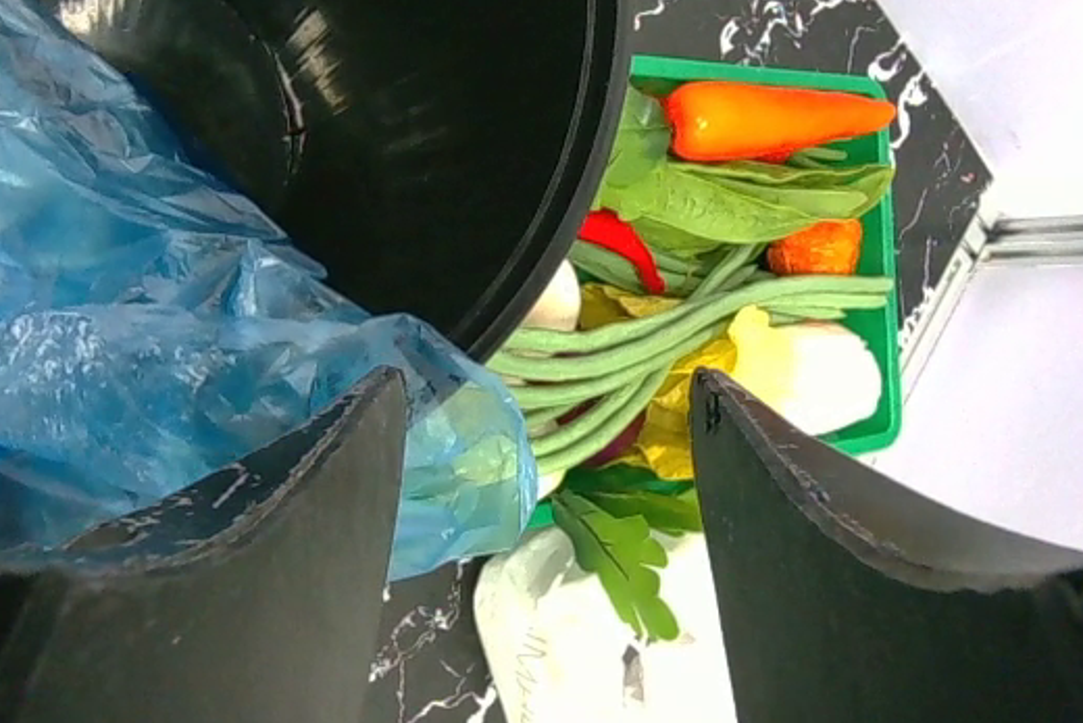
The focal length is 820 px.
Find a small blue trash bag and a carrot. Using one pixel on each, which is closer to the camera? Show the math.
Small blue trash bag: pixel (109, 330), depth: about 13.8 cm
Carrot: pixel (725, 121), depth: about 45.8 cm
Compare the depths: 13.8 < 45.8
Closer to the camera: small blue trash bag
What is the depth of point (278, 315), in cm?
15.4
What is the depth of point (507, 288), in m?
0.182
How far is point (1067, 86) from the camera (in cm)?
59.8
